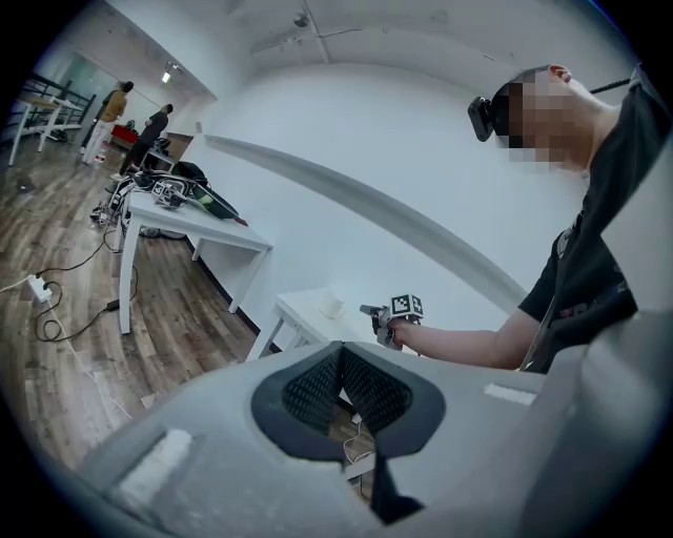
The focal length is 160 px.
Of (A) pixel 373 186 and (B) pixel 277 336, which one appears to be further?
(B) pixel 277 336

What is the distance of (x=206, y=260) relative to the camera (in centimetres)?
145.9

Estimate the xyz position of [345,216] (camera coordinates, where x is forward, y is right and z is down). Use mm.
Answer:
(1127, 42, -350)

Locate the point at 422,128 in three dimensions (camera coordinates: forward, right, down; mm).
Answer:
(893, 615, -1021)

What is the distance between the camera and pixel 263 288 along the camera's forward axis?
48.83 inches

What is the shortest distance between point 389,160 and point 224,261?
1.669 metres

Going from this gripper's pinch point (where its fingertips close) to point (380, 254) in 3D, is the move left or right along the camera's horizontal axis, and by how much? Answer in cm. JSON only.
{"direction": "right", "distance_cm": 26.1}

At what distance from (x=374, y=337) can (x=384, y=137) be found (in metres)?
1.316

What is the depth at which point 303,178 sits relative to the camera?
1250 mm

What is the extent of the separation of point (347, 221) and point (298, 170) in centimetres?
68.6

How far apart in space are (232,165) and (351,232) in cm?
170.5

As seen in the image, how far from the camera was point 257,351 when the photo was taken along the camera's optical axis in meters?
0.578

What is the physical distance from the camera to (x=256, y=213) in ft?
4.361

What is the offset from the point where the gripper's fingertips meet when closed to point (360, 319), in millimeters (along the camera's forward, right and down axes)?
(756, 107, 255)

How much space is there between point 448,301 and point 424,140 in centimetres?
112.7

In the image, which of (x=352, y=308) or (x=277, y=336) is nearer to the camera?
(x=352, y=308)

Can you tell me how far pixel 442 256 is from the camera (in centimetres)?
93.8

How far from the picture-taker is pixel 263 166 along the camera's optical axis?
1380 mm

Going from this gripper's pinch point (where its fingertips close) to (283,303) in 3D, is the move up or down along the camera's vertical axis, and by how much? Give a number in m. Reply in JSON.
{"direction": "down", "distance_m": 0.081}

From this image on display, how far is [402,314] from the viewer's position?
40.6cm

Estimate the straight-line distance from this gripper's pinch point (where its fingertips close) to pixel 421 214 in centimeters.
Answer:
96.0

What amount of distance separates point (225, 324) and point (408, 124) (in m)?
2.135

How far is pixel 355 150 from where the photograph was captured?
993 mm

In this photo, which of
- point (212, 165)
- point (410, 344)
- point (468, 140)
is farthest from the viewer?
point (212, 165)

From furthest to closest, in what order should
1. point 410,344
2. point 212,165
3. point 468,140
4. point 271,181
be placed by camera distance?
point 212,165, point 271,181, point 468,140, point 410,344

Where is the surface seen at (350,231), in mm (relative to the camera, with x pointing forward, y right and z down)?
(1107, 78, -237)
